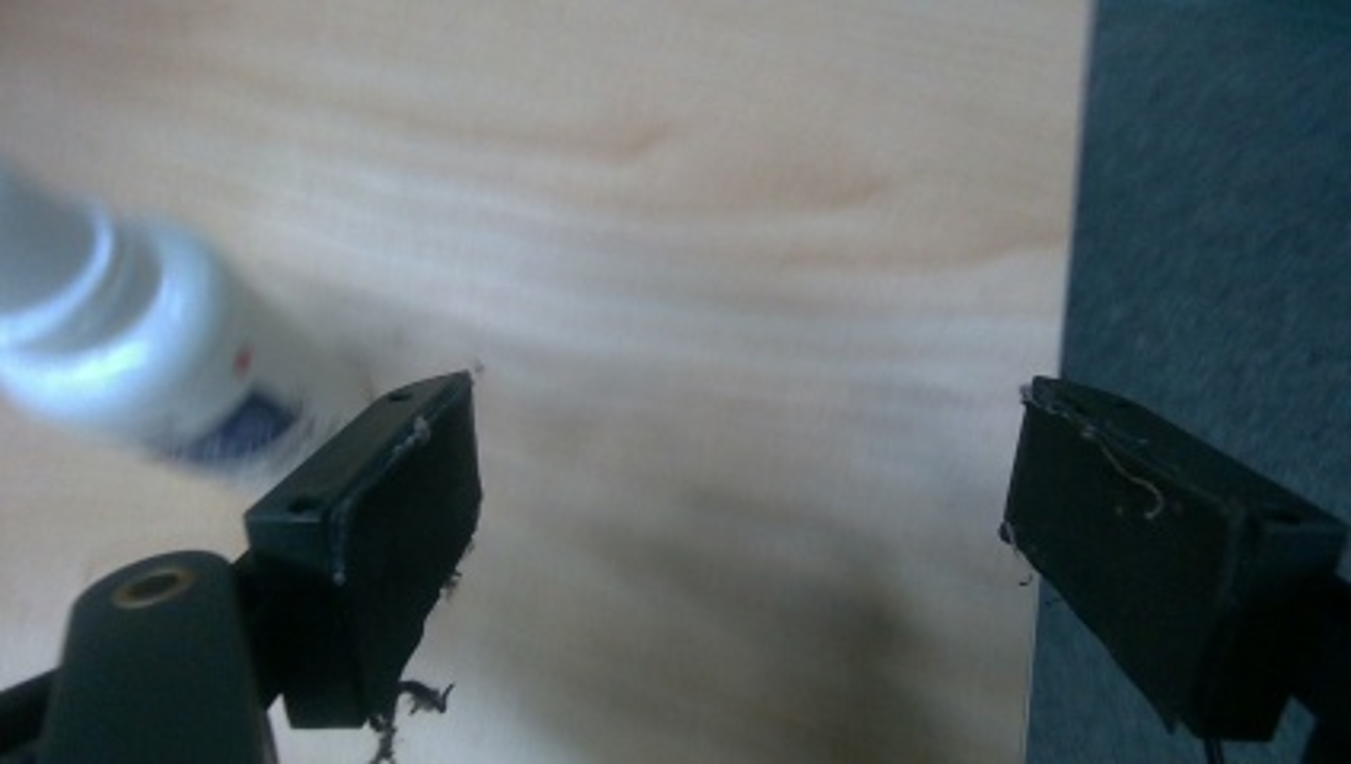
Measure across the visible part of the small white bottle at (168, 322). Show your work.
Real size ≈ 2.9 cm
Edges: (125, 441), (199, 241)
Size in the image = sqrt((199 - 125)^2 + (441 - 241)^2) = 213 px
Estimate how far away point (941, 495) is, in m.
0.131
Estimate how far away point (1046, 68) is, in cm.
17.0
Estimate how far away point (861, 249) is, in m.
0.151
